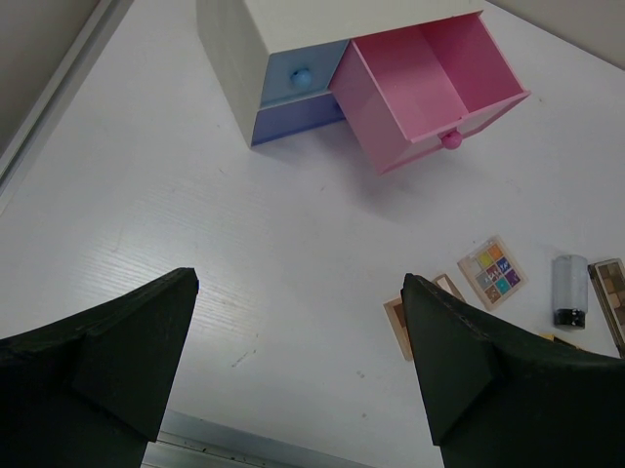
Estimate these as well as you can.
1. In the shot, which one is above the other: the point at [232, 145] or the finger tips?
the point at [232, 145]
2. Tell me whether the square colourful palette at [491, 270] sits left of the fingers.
no
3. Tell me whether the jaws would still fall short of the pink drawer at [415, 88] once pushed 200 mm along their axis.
yes
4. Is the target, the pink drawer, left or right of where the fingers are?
right
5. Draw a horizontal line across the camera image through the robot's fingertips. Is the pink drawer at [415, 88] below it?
no
